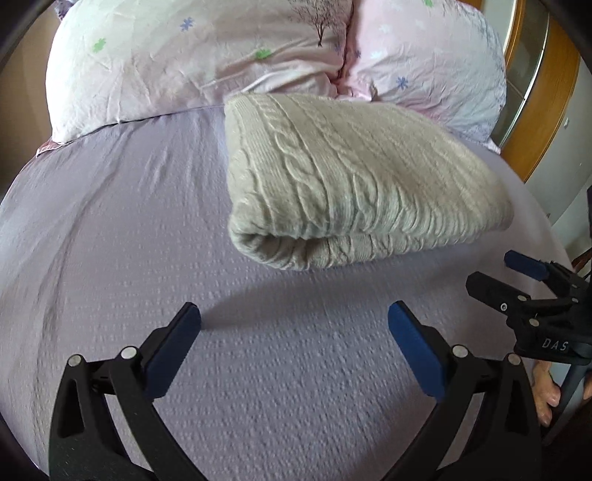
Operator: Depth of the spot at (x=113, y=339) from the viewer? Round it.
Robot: 4 inches.
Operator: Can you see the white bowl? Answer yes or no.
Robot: No.
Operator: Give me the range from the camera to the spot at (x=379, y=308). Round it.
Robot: 5 inches.
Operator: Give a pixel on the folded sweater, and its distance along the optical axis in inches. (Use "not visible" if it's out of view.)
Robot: (x=344, y=178), 4 inches
